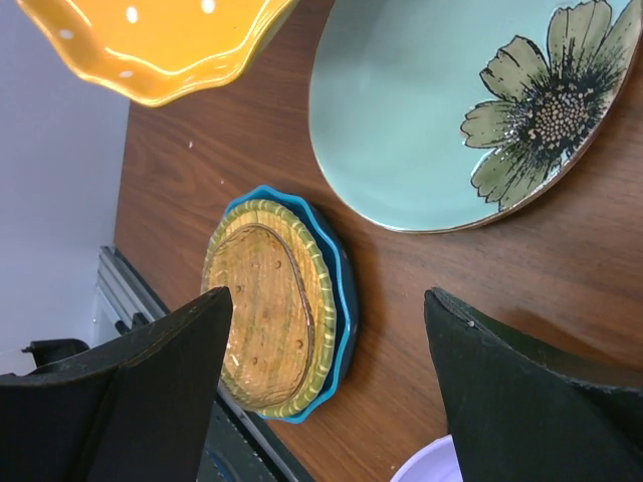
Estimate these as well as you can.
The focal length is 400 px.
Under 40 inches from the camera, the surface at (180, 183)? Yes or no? Yes.
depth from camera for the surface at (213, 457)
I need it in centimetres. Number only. 43
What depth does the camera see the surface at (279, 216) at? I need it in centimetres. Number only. 31
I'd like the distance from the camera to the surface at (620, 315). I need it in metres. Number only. 0.18
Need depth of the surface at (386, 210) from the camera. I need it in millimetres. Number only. 248
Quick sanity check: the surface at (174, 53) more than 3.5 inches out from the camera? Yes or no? Yes.
